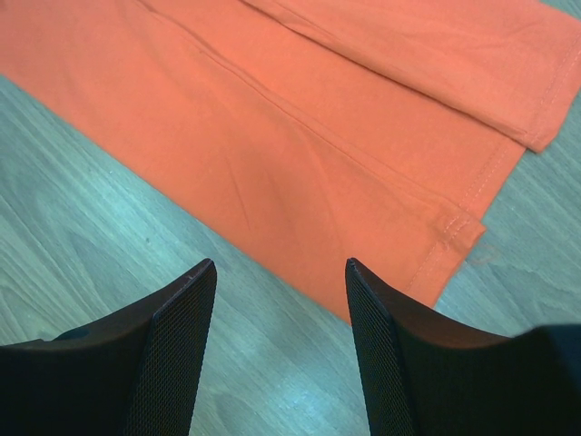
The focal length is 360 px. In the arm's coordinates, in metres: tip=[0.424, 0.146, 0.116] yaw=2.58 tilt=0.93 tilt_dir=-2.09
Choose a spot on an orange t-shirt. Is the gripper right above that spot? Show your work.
Orange t-shirt: pixel (328, 132)
Where the gripper would land: (292, 256)
Error right in the picture ~ 0.026 m
Error up in the picture ~ 0.086 m
Picture right, in the arm's axes = (cos(yaw), sin(yaw)) = (cos(2.58), sin(2.58)) = (-0.846, 0.533)
Picture up, in the arm's axes = (-sin(yaw), cos(yaw)) = (-0.533, -0.846)
Move = error right * picture right + error up * picture up = 0.026 * (-0.846, 0.533) + 0.086 * (-0.533, -0.846) = (-0.068, -0.059) m
New position = tip + move = (0.424, 0.146) + (-0.068, -0.059) = (0.356, 0.087) m
Distance to move = sqrt((-0.068)**2 + (-0.059)**2) = 0.090 m
Lined up (within 0.02 m)? 0.090 >= 0.02, so no
